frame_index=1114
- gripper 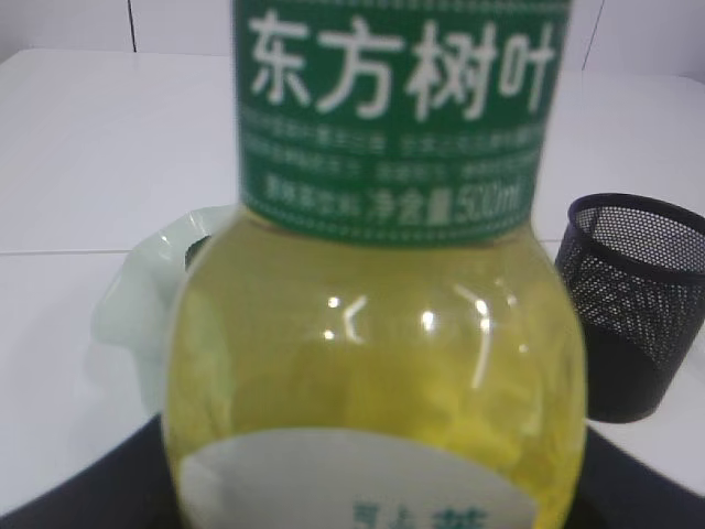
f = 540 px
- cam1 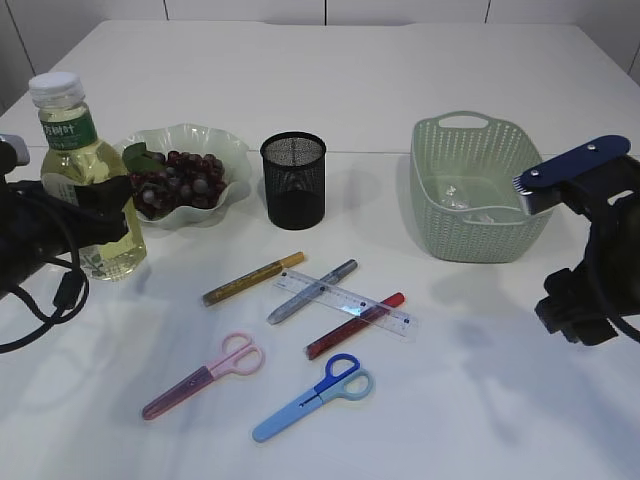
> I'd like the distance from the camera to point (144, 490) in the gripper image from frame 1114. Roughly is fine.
about 3 in
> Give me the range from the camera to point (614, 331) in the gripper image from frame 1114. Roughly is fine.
about 11 in
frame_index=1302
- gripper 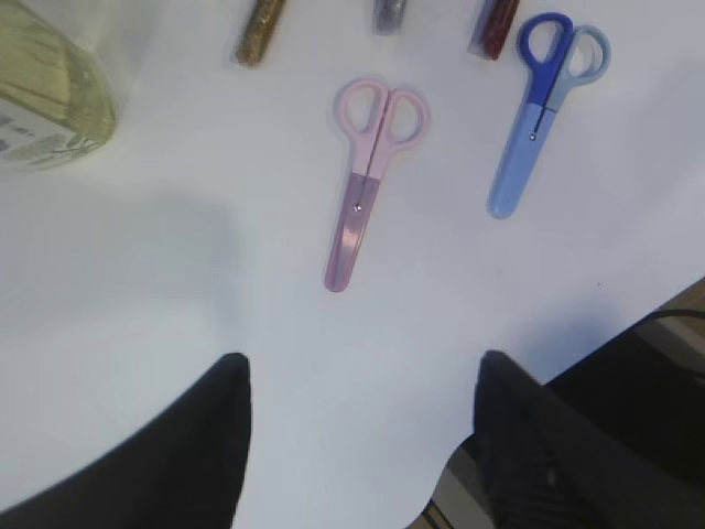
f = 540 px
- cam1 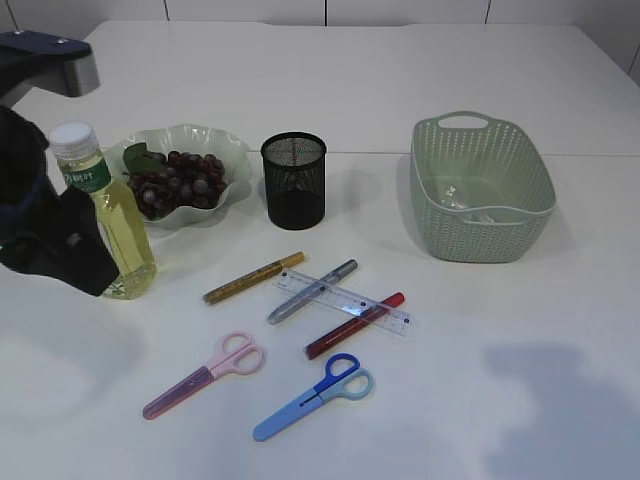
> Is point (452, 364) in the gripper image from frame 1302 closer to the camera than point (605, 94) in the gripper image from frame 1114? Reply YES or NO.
YES
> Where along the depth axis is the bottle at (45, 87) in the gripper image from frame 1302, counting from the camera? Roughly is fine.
about 9 in
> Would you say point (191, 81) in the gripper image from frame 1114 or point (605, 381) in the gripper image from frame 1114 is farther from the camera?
point (191, 81) in the gripper image from frame 1114
